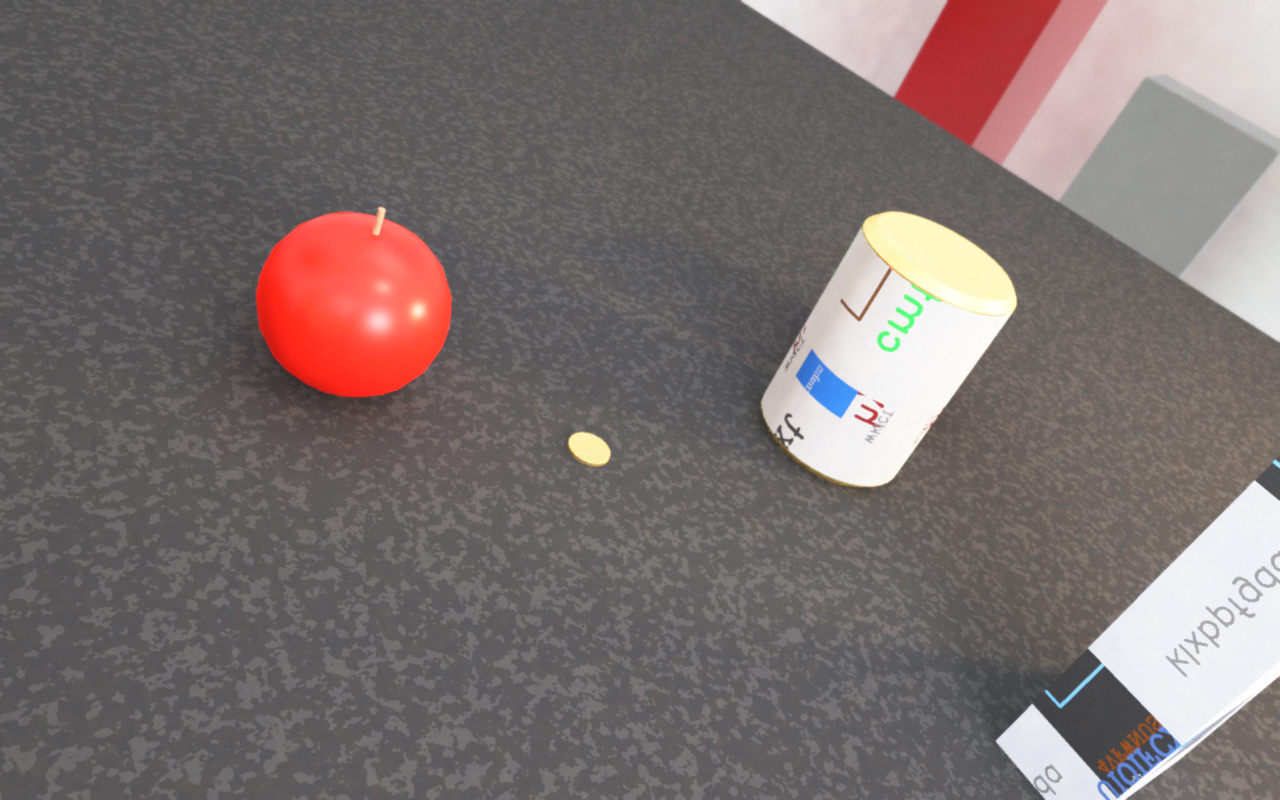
Which is closer to the camera if you compare point (x=178, y=671) and point (x=405, y=361)?

point (x=178, y=671)

How far does the coin near (x=588, y=449) lie from the point of view of this shot (cm)?

42.7 cm

Find the distance between point (x=1250, y=613) and the camera. Give it in cm.

31.5 cm

